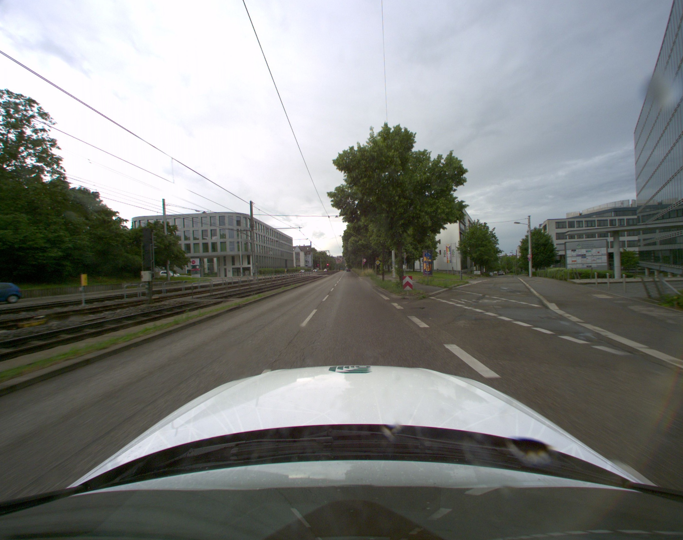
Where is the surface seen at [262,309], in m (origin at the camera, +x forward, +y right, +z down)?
(9.91, -3.23, 1.58)

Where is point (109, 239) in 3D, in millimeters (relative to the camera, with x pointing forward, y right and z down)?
(27787, -25763, -3113)

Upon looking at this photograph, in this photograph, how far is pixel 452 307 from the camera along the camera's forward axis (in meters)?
9.51

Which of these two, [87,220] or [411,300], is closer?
[411,300]

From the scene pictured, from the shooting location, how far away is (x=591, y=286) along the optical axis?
16168 millimetres

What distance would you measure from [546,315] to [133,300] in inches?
774

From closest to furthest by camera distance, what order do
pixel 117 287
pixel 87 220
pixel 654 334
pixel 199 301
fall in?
pixel 654 334 < pixel 199 301 < pixel 117 287 < pixel 87 220

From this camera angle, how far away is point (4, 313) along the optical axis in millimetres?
11293

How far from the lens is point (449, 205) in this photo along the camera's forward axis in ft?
48.4

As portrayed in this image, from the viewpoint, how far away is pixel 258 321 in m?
7.70

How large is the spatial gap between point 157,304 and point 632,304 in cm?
1941

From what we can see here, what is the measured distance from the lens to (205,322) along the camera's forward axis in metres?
7.70

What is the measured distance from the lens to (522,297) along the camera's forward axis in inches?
504

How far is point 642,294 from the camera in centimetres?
1105

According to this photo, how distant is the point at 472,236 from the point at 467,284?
4406 cm

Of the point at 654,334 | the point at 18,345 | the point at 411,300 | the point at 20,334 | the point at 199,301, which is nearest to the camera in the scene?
the point at 654,334

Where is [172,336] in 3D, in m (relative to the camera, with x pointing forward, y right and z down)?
(6.21, -4.21, 1.63)

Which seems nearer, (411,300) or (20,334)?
(20,334)

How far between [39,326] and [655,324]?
17.3 metres

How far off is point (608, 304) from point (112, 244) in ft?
130

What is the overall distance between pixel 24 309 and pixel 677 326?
2363cm

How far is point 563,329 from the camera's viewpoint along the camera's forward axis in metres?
6.38

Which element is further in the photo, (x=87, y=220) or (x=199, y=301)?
(x=87, y=220)
